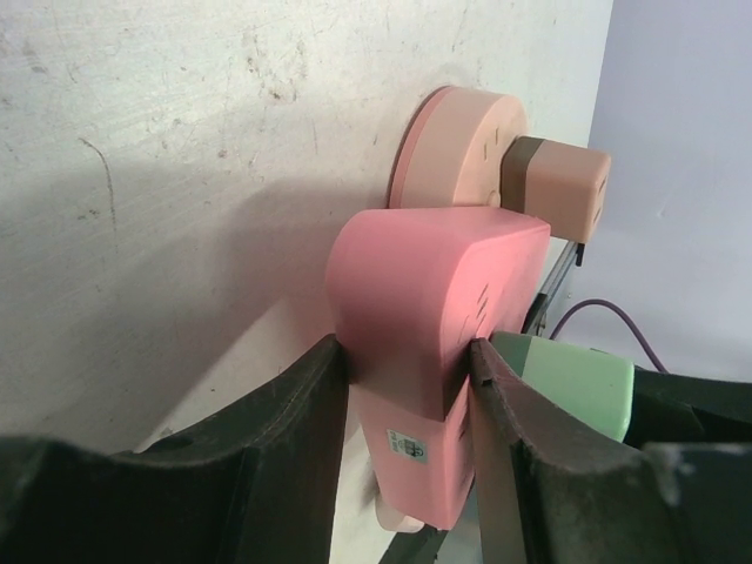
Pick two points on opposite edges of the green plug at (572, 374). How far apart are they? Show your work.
Real span ≈ 4.5 cm
Edges: (494, 336), (631, 404)
Apparent span = √((631 - 494)² + (404 - 336)²) = 153 px
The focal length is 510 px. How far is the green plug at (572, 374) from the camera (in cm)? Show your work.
Depth = focal length × real span / apparent span = 510 × 4.5 / 153 = 15.0 cm
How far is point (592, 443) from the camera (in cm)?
7.3
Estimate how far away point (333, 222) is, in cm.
18.0
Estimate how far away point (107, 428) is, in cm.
11.9
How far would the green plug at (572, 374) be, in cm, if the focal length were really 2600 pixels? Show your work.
Depth = focal length × real span / apparent span = 2600 × 4.5 / 153 = 76.5 cm
